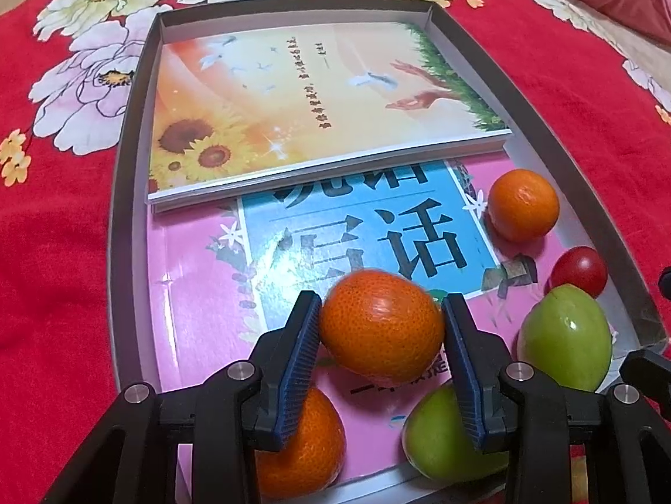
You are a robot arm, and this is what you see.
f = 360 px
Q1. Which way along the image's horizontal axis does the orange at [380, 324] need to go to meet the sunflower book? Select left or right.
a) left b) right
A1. a

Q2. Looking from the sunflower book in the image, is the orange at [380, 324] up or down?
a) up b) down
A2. b

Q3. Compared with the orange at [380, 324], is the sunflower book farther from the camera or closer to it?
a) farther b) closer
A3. a

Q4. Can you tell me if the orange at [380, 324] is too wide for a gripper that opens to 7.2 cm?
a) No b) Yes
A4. a

